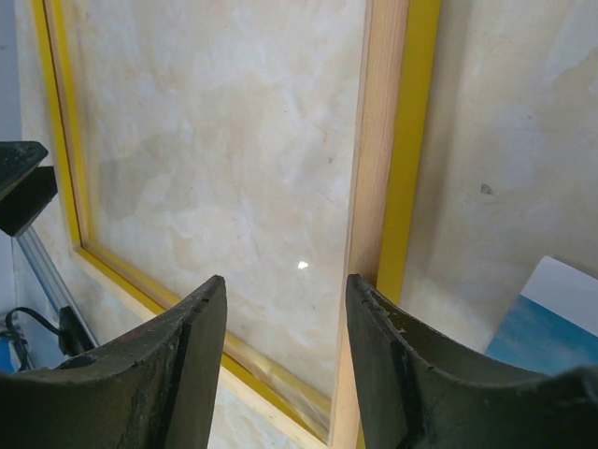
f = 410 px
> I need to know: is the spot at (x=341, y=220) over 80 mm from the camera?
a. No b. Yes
b. Yes
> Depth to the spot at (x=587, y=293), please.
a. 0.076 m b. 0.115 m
b. 0.115 m
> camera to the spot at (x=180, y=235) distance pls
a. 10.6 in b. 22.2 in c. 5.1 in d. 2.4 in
a. 10.6 in
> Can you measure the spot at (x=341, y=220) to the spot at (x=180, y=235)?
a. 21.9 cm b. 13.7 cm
b. 13.7 cm
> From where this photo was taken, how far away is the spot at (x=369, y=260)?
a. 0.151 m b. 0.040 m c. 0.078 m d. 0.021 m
a. 0.151 m
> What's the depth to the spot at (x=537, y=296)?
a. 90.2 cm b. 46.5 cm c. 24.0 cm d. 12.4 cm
d. 12.4 cm
